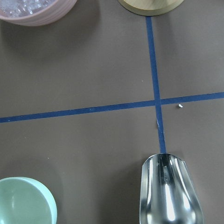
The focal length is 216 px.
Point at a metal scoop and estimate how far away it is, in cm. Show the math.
Pixel: (170, 191)
Edge pixels: (140, 188), (193, 188)
Size in pixels = 193 - 140 = 53 px
Physical size: about 8.5 cm
Distance from the camera = focal length * physical size / size in pixels = 216 * 8.5 / 53 = 34.6 cm
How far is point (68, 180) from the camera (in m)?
0.397
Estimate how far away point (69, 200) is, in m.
0.395
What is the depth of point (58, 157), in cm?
40.2
